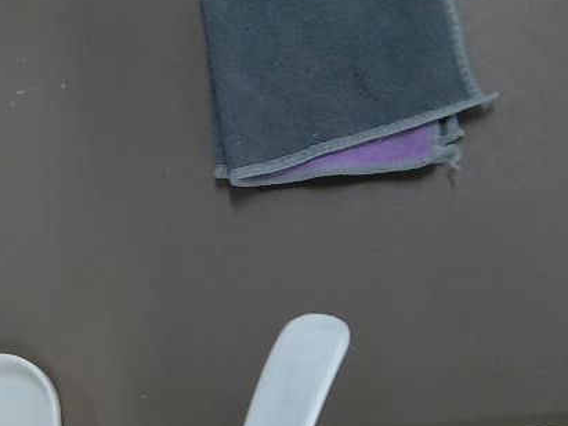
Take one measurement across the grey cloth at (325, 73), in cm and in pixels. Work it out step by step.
True span ≈ 12.8 cm
Endpoints: (212, 83), (467, 62)
Span in pixels = √((467 − 212)² + (83 − 62)²) = 256 px
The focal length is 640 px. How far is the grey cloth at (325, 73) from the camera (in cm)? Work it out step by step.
Depth = focal length × true span / span in pixels = 640 × 12.8 / 256 = 32.0 cm
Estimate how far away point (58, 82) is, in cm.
37.7
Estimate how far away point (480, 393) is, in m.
0.303
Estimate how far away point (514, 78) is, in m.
0.313
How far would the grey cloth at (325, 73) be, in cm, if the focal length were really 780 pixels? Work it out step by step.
Depth = focal length × true span / span in pixels = 780 × 12.8 / 256 = 39.0 cm
